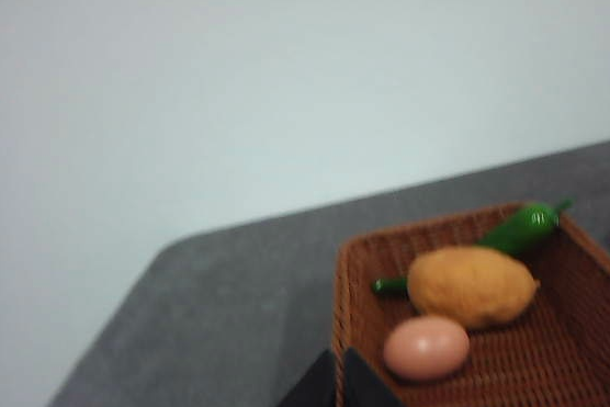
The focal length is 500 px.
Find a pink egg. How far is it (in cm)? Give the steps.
Location: (427, 348)
Opposite edges: (383, 348), (469, 348)
Apparent size = 469 - 383 = 86 px
Real size ≈ 5.8 cm
Distance from the camera = focal length * real size / apparent size = 500 * 5.8 / 86 = 33.7 cm
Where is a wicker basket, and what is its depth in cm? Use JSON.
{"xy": [595, 331], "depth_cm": 33.3}
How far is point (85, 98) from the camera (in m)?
0.683
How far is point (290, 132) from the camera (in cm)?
71.8
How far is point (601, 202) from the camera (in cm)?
56.8
